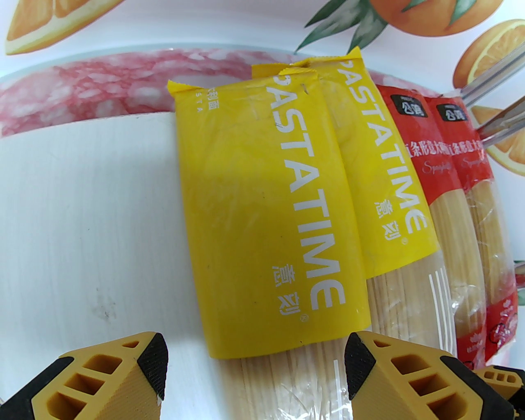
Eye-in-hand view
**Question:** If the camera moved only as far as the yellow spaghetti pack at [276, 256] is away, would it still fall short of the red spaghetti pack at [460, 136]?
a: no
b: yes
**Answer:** b: yes

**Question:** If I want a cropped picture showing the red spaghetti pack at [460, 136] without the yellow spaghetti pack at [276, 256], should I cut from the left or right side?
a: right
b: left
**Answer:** b: left

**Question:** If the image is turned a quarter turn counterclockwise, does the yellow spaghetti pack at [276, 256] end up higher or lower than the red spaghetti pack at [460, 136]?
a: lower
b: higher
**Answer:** a: lower

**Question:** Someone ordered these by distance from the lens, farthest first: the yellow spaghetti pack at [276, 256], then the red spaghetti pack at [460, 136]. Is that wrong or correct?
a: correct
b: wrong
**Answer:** b: wrong

